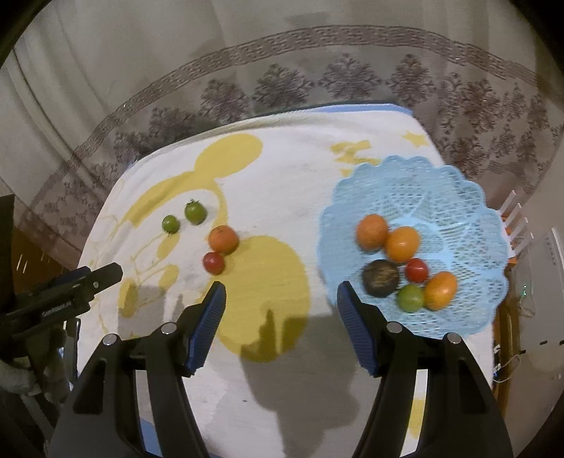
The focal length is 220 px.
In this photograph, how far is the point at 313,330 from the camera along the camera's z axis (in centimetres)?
20.9

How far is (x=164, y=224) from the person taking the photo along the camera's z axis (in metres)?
0.326

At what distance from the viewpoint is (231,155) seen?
400 mm

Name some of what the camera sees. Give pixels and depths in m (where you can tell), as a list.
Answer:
- patterned curtain [317, 80]: 0.403 m
- white router [513, 214]
- green fruit [410, 297]: 0.173 m
- orange fruit [440, 290]: 0.159 m
- dark fruit [380, 278]: 0.188 m
- blue lattice basket [454, 190]: 0.197 m

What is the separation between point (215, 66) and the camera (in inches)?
14.74

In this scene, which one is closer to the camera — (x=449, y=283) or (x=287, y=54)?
(x=449, y=283)

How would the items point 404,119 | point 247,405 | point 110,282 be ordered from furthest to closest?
point 404,119, point 247,405, point 110,282

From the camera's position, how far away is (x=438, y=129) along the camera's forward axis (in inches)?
13.77

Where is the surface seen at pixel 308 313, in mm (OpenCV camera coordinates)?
(31, 88, 220)

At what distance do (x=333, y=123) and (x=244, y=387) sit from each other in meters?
0.426

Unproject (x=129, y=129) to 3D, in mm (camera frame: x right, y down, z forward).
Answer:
(-461, -310, 493)

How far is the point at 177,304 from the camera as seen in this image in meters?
0.271

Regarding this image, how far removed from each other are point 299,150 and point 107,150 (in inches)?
24.03

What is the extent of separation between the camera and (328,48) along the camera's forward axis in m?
0.323

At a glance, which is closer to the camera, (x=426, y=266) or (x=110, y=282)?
(x=110, y=282)

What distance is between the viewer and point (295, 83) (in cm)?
41.0

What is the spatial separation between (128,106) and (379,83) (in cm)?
65.7

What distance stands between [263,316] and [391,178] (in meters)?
0.224
